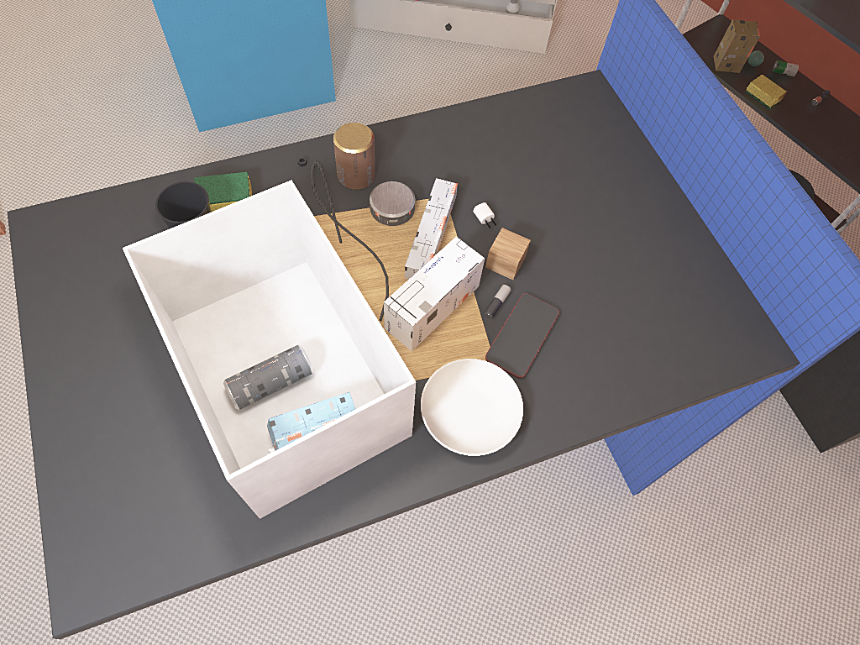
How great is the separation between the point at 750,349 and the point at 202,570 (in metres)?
0.962

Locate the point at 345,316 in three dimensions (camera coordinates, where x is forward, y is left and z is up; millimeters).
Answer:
(1084, 138, 10)

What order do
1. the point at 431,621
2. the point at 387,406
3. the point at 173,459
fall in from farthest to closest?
the point at 431,621
the point at 173,459
the point at 387,406

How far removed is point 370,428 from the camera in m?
0.920

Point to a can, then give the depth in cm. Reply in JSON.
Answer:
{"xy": [268, 377], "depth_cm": 103.5}

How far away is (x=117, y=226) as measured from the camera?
1.220m

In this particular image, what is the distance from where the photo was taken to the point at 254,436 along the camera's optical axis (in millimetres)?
1042

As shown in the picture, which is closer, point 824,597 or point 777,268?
point 777,268

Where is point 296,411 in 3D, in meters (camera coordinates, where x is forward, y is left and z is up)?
(0.957, 0.193, -0.128)

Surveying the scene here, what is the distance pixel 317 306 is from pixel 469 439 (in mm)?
352

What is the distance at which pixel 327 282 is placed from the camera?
1100mm

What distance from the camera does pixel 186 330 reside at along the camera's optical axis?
44.17 inches

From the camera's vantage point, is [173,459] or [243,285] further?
[243,285]

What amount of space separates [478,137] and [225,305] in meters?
0.612

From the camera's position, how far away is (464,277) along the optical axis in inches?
43.04

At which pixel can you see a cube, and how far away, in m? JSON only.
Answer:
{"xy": [507, 254], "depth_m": 1.165}

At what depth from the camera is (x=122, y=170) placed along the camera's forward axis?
2.448m

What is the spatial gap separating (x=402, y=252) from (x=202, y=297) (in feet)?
1.177

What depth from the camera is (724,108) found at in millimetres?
1149
